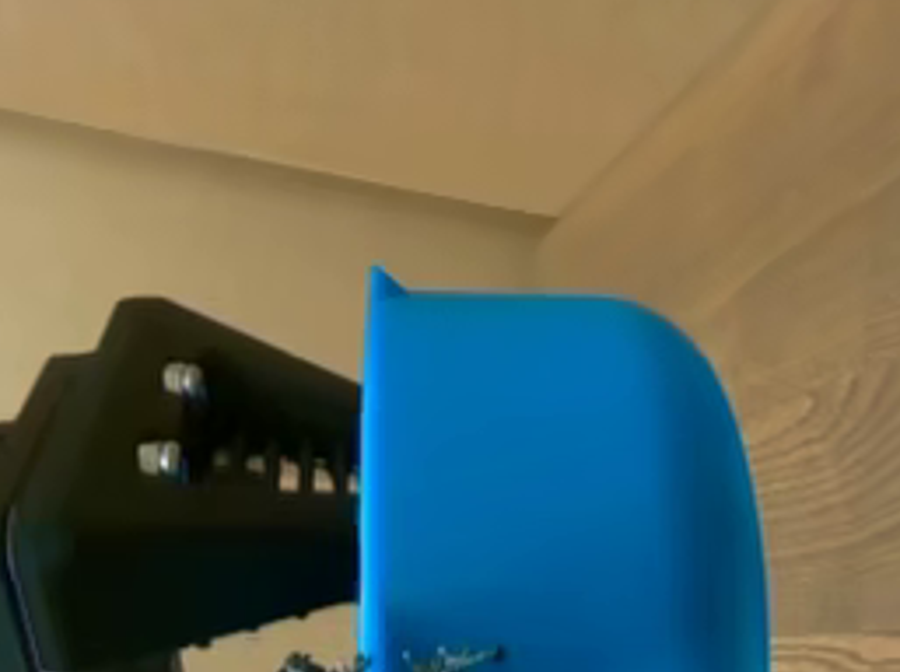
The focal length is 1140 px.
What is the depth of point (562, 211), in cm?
98.8
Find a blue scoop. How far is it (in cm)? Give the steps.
Position in the image: (558, 495)
Endpoints: (362, 582), (765, 582)
Apparent size = 765 - 362 = 403 px
Physical size ≈ 3.9 cm
Distance from the camera = focal length × physical size / apparent size = 1140 × 3.9 / 403 = 11.0 cm
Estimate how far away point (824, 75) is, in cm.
62.1
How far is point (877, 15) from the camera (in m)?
0.579
